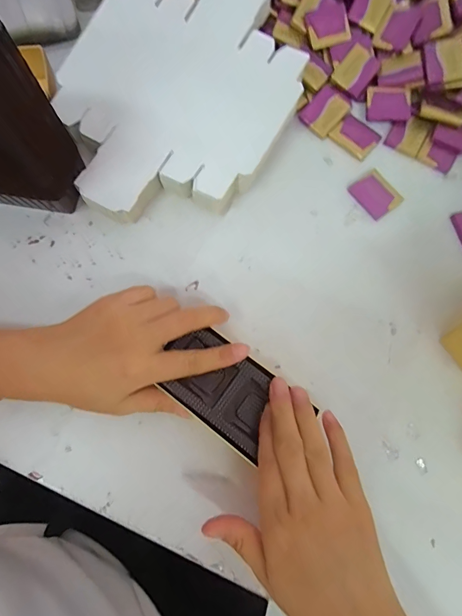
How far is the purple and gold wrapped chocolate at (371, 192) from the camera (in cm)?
30.9
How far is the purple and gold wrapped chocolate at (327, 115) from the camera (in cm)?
32.0
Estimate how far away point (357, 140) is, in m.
0.319
